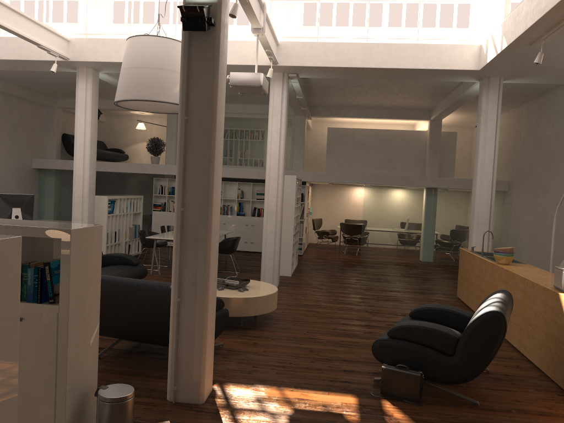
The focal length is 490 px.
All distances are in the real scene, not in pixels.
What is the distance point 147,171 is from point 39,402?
13926 millimetres

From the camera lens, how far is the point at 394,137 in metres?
17.8

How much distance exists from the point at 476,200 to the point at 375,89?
4.85m

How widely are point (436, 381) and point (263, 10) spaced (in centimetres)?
652

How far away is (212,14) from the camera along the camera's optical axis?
499 cm

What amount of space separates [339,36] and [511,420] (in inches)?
353

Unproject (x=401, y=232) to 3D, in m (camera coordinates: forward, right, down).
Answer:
(16.87, 4.12, 0.71)

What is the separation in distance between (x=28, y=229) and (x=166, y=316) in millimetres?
2202

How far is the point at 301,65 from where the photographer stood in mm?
10474

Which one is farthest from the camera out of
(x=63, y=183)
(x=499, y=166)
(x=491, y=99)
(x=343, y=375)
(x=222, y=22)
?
(x=63, y=183)

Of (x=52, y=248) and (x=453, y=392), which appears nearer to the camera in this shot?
(x=52, y=248)

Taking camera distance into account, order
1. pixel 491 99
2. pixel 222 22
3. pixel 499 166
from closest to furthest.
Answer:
pixel 222 22 → pixel 491 99 → pixel 499 166

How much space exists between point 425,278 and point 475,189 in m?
3.69

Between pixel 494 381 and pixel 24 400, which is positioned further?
pixel 494 381

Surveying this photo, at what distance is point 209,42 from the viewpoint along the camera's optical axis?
16.4ft

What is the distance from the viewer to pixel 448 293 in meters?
11.9

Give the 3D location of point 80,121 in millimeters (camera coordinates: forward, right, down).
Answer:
(11807, -4866, -2164)

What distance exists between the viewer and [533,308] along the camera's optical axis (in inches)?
279

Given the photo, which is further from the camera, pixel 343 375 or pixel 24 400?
pixel 343 375

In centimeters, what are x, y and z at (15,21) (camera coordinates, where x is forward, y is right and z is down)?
(926, -505, -360)

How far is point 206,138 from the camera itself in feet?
16.6

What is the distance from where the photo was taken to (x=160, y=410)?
5.02 m

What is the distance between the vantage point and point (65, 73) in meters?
14.1
